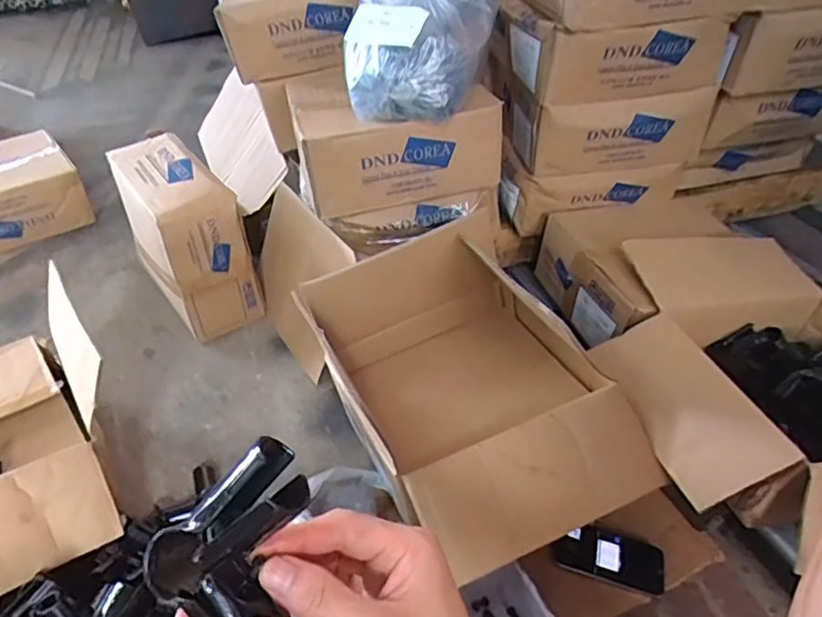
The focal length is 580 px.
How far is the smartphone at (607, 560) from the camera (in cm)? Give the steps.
Opposite edges: (550, 545), (664, 581)
Actual span parallel to the image plane ≈ 16.3 cm
Apparent span = √((664 − 550)² + (581 − 545)²) = 120 px
Depth = focal length × actual span ÷ apparent span = 580 × 16.3 ÷ 120 = 78.8 cm
